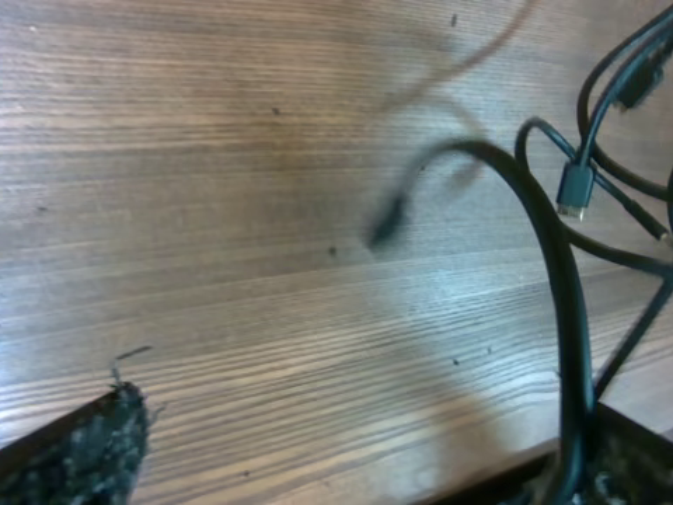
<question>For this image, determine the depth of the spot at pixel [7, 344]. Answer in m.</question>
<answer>Around 0.235 metres.</answer>
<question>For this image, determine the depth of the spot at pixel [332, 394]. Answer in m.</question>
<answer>Around 0.331 metres.</answer>
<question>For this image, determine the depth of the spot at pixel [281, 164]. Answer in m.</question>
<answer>Around 0.253 metres.</answer>
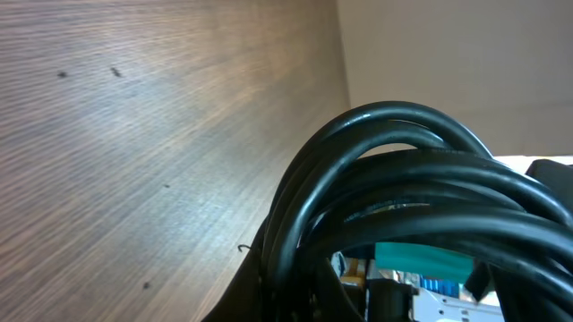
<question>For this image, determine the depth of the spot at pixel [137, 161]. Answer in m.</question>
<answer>Around 0.199 metres.</answer>
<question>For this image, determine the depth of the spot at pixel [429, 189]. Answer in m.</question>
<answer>Around 0.084 metres.</answer>
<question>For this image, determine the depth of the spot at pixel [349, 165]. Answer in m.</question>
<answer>Around 0.089 metres.</answer>
